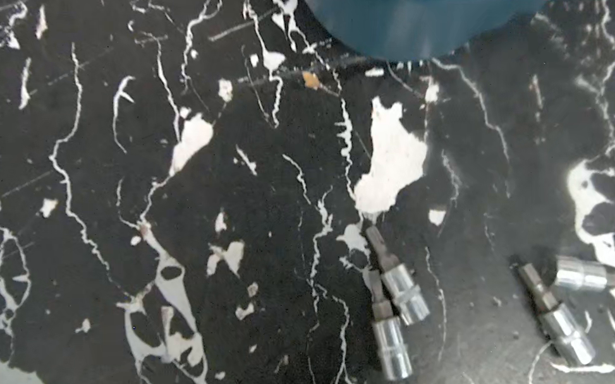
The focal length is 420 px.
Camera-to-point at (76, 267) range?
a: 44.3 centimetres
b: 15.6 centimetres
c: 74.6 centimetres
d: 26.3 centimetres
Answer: b
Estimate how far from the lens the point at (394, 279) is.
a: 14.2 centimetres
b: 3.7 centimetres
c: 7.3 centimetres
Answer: a
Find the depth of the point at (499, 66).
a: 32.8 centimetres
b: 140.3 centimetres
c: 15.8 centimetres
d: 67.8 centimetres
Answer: c
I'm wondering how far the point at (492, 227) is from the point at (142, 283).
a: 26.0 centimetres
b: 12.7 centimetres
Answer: b
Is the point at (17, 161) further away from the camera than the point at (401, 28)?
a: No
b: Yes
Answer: b
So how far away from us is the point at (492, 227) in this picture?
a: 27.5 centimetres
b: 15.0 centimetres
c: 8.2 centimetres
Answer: b
